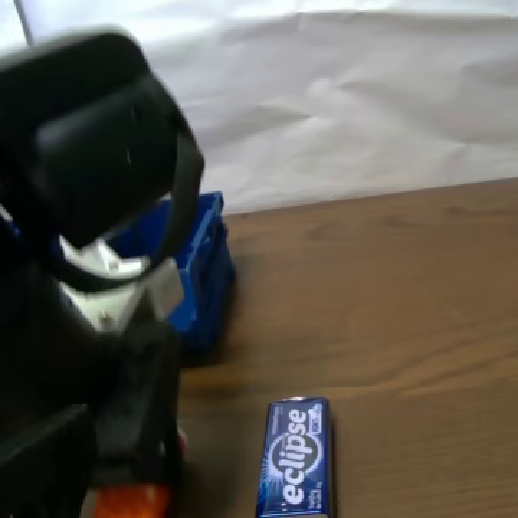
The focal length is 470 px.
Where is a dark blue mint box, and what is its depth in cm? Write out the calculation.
Pixel: (295, 476)
Endpoints: (262, 457), (331, 457)
Span in pixels = 331 - 262 = 69 px
Real span ~ 3.9 cm
Depth = focal length * real span / span in pixels = 470 * 3.9 / 69 = 26.6 cm
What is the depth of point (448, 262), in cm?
46.4
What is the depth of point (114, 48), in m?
0.16
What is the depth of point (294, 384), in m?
0.34
